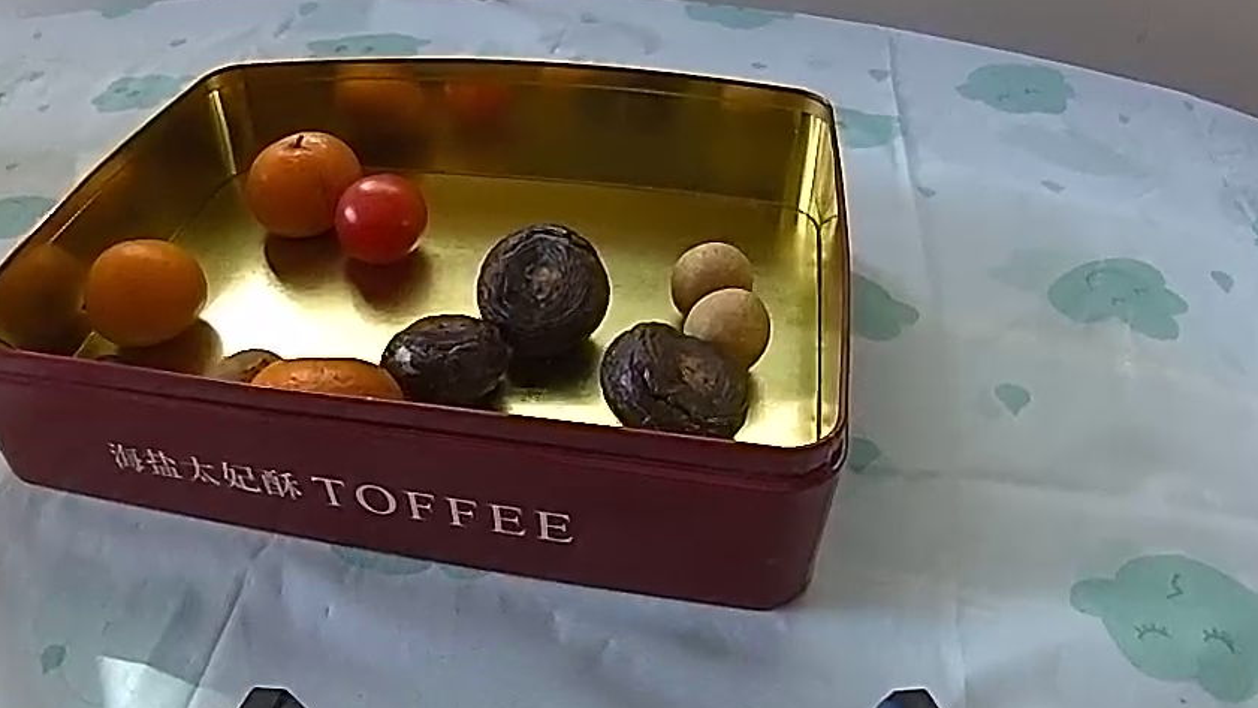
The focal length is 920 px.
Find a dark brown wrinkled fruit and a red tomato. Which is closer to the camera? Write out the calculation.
Dark brown wrinkled fruit: at (537, 285), depth ≈ 25.6 cm
Red tomato: at (380, 217), depth ≈ 29.0 cm
Comparison: 25.6 < 29.0
Closer: dark brown wrinkled fruit
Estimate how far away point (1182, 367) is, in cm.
26.9
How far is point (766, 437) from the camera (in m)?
0.247
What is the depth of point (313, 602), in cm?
21.0
